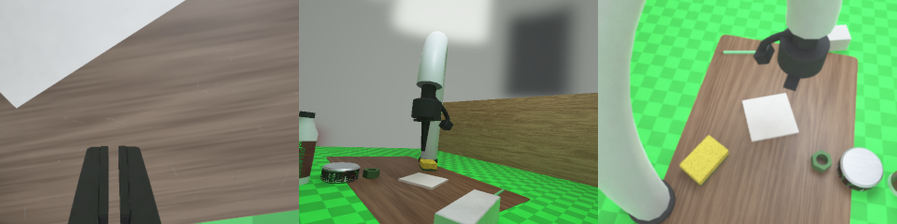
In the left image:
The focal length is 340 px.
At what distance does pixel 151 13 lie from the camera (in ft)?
0.512

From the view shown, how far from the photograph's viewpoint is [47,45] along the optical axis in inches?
6.20

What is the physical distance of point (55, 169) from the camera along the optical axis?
211 millimetres

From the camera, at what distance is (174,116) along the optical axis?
0.199 m

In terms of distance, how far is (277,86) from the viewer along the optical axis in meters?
0.197

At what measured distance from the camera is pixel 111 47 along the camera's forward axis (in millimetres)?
163

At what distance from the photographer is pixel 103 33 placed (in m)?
0.158

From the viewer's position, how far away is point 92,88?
0.181 meters
